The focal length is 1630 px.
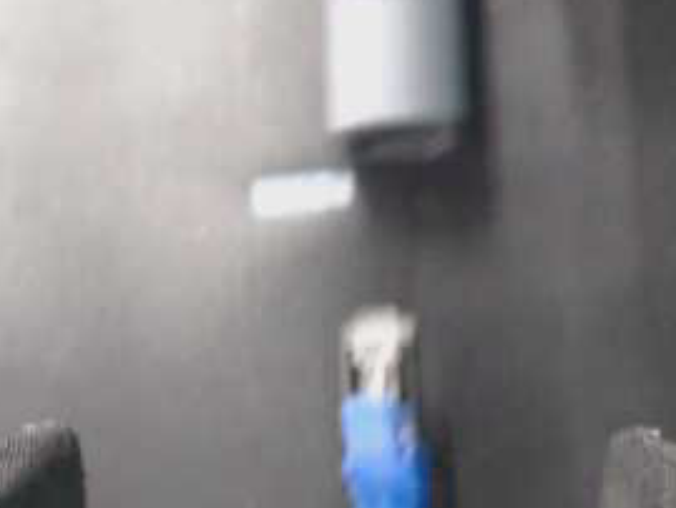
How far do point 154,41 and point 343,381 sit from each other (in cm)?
7.2

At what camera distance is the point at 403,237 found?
288 millimetres

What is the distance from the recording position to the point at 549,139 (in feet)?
0.953

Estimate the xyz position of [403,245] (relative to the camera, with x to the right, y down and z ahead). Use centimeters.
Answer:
(1.1, -0.1, 28.8)

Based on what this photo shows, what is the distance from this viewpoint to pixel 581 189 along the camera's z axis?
288 mm

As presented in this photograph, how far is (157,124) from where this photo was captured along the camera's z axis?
298mm

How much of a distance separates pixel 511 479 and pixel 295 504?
0.122ft

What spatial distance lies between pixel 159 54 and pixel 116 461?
7.5cm

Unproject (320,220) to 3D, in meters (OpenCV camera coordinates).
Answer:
(-0.003, -0.006, 0.291)

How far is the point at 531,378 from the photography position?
0.280 meters

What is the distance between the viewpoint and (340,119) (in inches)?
11.10

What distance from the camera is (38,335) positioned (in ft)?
0.950

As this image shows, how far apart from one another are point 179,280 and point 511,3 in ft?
0.253

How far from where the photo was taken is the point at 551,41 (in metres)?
0.295

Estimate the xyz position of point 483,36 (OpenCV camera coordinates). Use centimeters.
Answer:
(2.6, -3.9, 29.7)

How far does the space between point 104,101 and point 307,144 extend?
38 millimetres

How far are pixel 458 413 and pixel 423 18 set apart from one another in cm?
6.7

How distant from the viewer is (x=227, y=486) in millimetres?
279
